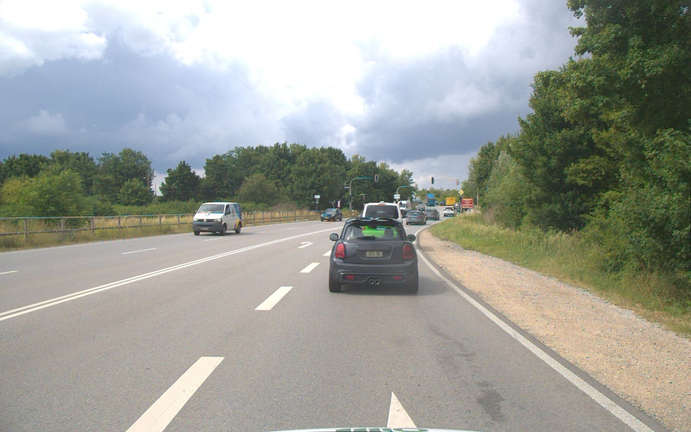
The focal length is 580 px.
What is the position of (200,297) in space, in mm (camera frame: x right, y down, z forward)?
(-2709, 1450, 10427)

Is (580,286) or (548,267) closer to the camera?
(580,286)

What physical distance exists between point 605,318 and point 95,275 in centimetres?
1127

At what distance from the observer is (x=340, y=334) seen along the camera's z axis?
728 centimetres

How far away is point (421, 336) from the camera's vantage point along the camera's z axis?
7242mm

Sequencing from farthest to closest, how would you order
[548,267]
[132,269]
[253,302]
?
[548,267] > [132,269] > [253,302]

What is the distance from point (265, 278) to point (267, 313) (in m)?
4.81

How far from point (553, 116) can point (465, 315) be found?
22.5 m

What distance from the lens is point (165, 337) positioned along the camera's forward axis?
7019 millimetres

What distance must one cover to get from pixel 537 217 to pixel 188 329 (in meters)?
26.1

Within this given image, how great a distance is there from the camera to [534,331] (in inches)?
317

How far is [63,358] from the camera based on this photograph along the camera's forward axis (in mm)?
5980

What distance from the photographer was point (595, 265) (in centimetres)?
1711

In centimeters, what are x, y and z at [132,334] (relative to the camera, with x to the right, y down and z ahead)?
(-268, 143, 712)

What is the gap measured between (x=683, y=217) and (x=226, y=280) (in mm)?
9330

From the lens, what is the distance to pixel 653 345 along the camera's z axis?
755cm

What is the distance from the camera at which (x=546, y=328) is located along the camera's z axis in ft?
27.0

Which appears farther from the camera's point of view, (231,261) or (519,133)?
(519,133)

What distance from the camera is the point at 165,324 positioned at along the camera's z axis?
7.87 metres

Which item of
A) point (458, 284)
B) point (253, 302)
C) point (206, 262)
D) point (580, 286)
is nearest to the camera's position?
point (253, 302)

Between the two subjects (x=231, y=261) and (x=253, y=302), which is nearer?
(x=253, y=302)

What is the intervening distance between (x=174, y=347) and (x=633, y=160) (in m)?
10.9

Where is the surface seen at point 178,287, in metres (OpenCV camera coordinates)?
(-3.52, 1.45, 11.85)
